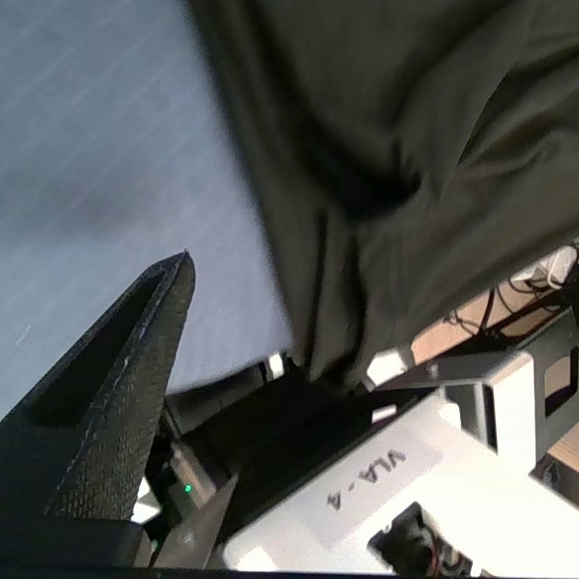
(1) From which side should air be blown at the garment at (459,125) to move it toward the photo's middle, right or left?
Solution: right
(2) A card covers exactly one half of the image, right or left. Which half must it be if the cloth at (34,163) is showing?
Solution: right
